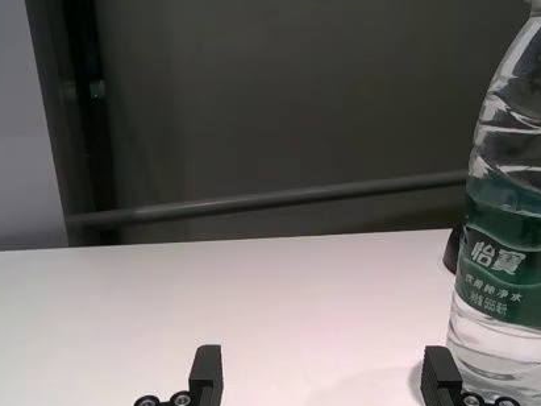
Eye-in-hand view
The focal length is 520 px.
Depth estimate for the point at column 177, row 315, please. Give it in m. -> Its depth is about 0.363 metres.
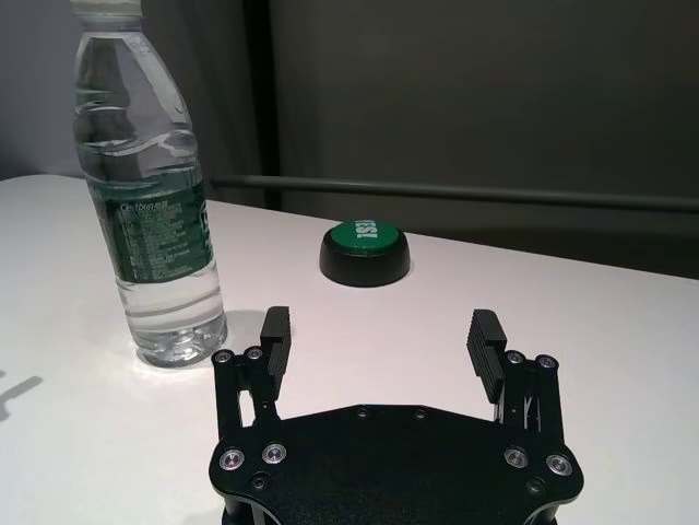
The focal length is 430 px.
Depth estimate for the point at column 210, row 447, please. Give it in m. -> Its depth is about 0.227 metres.
